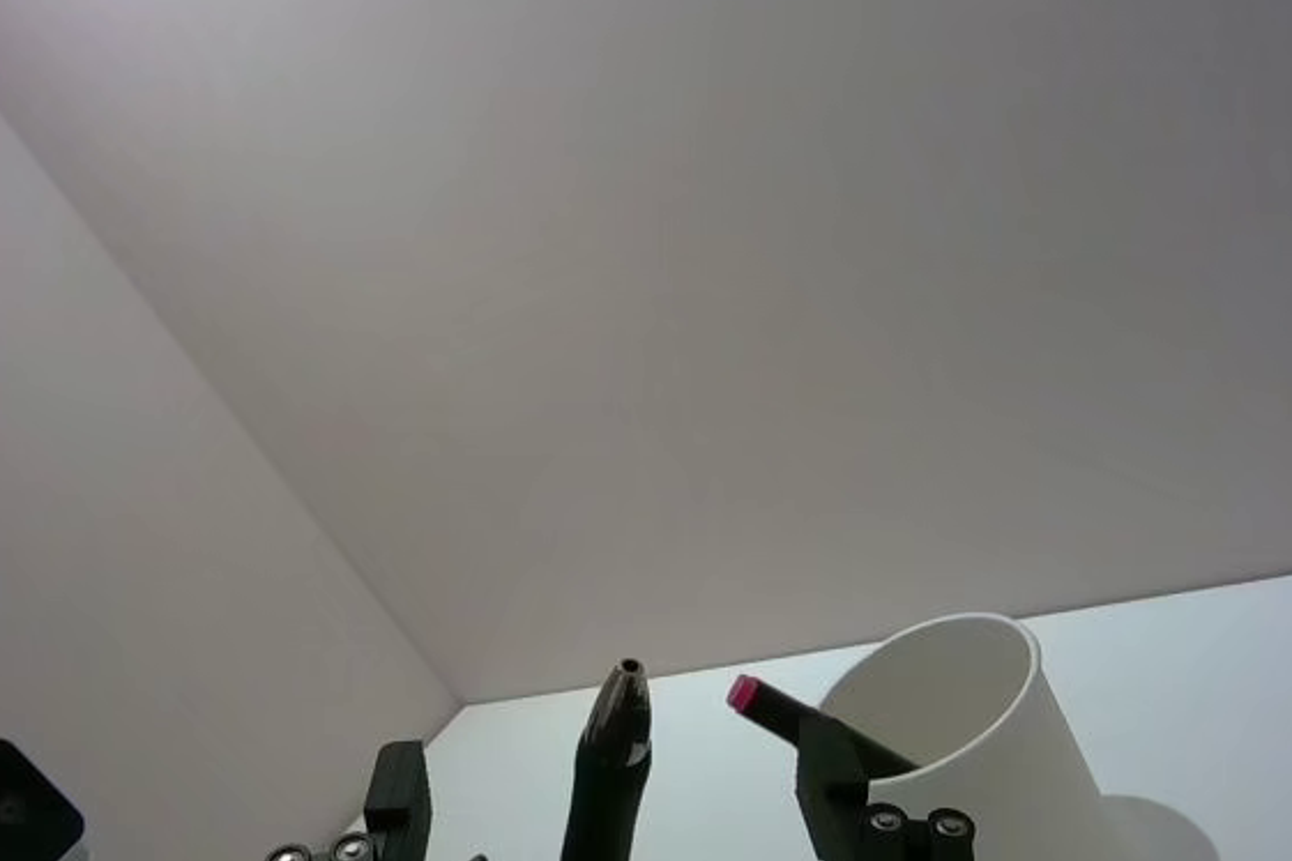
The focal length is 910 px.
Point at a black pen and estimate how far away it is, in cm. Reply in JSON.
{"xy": [613, 751], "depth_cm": 13.4}
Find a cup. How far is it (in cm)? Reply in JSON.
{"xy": [952, 694], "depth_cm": 35.5}
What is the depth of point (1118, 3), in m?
0.34
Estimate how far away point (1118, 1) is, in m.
0.34
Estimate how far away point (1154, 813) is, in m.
0.36
